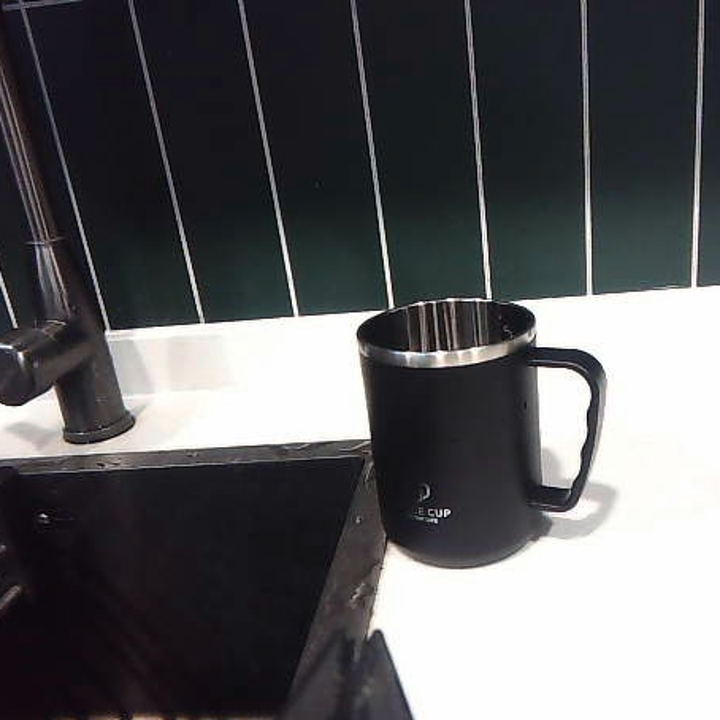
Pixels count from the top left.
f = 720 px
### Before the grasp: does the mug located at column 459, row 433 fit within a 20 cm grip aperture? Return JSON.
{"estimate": true}

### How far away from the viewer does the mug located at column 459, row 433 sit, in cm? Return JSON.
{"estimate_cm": 31.9}

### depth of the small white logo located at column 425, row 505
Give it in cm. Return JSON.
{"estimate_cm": 33.0}

